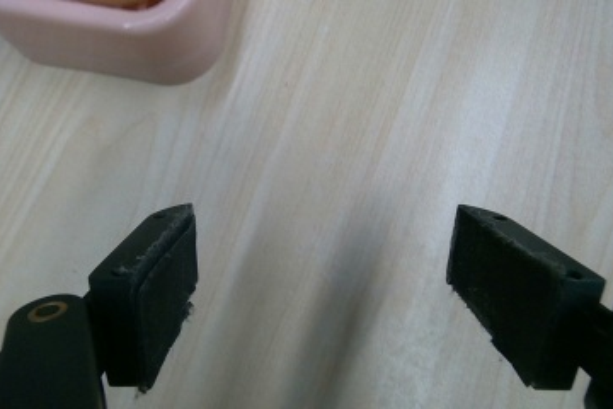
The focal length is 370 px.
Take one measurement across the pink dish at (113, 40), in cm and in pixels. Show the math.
True size ~ 7.7 cm
Edges: (9, 42), (223, 42)
Size in the image = 223 - 9 = 214 px
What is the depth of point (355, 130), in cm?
14.2
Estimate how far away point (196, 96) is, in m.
0.143
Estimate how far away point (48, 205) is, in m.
0.137
